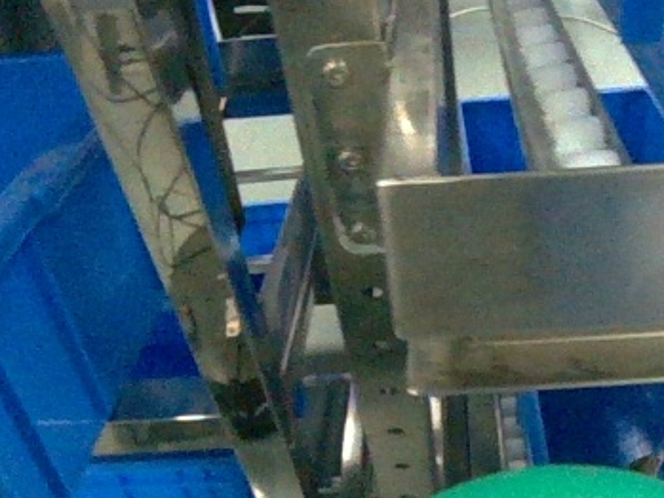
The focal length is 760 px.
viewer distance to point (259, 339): 49.1 centimeters
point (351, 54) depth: 37.2 centimeters
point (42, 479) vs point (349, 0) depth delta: 6.4 centimeters
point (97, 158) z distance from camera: 47.8 centimeters
